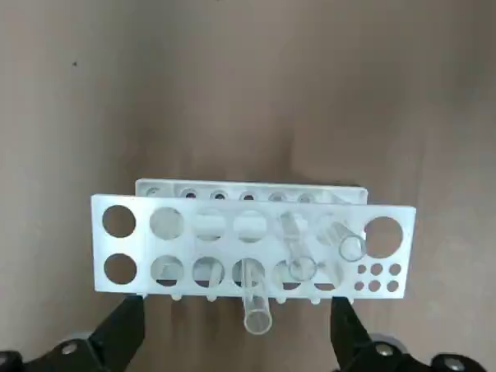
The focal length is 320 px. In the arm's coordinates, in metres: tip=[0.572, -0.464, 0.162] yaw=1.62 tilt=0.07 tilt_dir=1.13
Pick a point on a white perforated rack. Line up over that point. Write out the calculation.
White perforated rack: pixel (201, 243)
Going straight down, the gripper lands at: (240, 257)
Gap right in the image ~ -0.026 m
Gap up in the image ~ 0.010 m
Image right, in the arm's axes = (cos(yaw), sin(yaw)) = (cos(1.62), sin(1.62)) = (-0.049, 0.999)
Image up, in the arm's axes = (-sin(yaw), cos(yaw)) = (-0.999, -0.049)
Move = gap right * image right + gap up * image up = -0.026 * (-0.049, 0.999) + 0.010 * (-0.999, -0.049) = (-0.009, -0.026) m
New position = tip + move = (0.572, -0.464) + (-0.009, -0.026) = (0.563, -0.490) m
Distance to move = sqrt((-0.009)**2 + (-0.026)**2) = 0.028 m
Lined up to begin with (within 0.02 m)? 0.028 >= 0.02, so no
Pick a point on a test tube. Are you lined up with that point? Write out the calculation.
Test tube: pixel (252, 288)
Going straight down, the gripper lands at: (240, 257)
Gap right in the image ~ 0.008 m
Gap up in the image ~ -0.017 m
Image right, in the arm's axes = (cos(yaw), sin(yaw)) = (cos(1.62), sin(1.62)) = (-0.049, 0.999)
Image up, in the arm's axes = (-sin(yaw), cos(yaw)) = (-0.999, -0.049)
Move = gap right * image right + gap up * image up = 0.008 * (-0.049, 0.999) + (-0.017) * (-0.999, -0.049) = (0.017, 0.009) m
New position = tip + move = (0.572, -0.464) + (0.017, 0.009) = (0.589, -0.455) m
Distance to move = sqrt(0.017**2 + 0.009**2) = 0.019 m
Lined up (within 0.02 m)? 0.019 < 0.02, so yes
